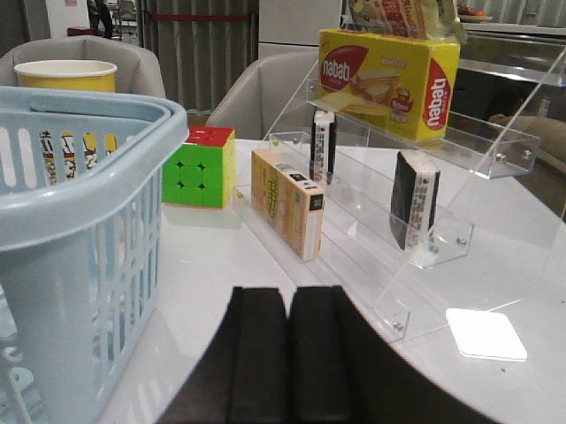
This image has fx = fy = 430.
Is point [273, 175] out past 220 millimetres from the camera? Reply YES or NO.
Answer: YES
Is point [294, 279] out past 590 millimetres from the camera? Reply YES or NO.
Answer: NO
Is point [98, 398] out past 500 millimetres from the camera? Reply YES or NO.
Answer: NO
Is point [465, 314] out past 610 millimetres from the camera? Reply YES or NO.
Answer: NO
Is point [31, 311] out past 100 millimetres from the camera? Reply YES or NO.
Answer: YES
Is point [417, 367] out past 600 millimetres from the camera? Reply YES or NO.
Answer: NO
